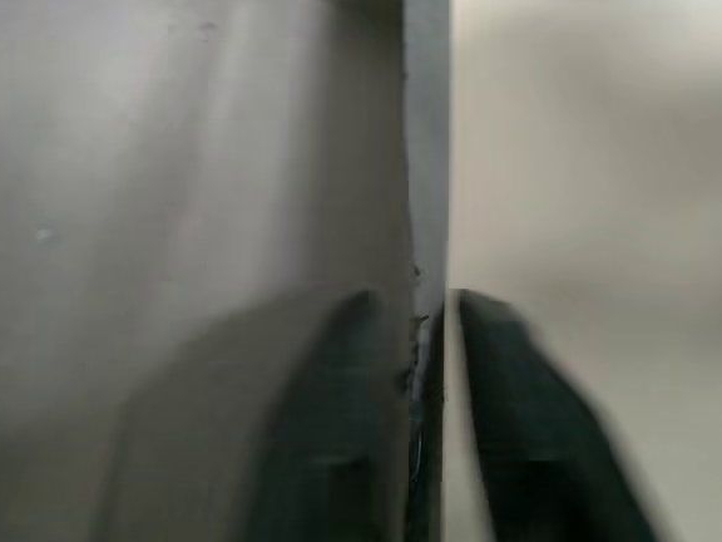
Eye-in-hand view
[request] Quick one: depth of the surface at x=494, y=343?
A: 0.018 meters
B: 0.046 meters
C: 0.029 meters
D: 0.075 meters
[reply] D
[request] From where this photo was taken, how far away is the surface at x=176, y=26?
A: 0.144 meters
B: 0.086 meters
C: 0.402 meters
D: 0.240 meters
[reply] A
[request] What is the distance between the camera and the surface at x=78, y=139?
A: 0.124 meters
B: 0.066 meters
[reply] A
[request] If I'm looking through this camera, how far away is the surface at x=98, y=467?
A: 0.170 meters
B: 0.096 meters
[reply] B
[request] What depth would a depth sensor at the camera report for the surface at x=133, y=177?
A: 0.184 meters
B: 0.122 meters
[reply] B
[request] Is the surface at x=211, y=54 less than 0.09 meters from the camera?
A: No
B: Yes
[reply] A
[request] The surface at x=281, y=176 to the surface at x=98, y=467, how far?
A: 0.138 meters
B: 0.077 meters
[reply] B
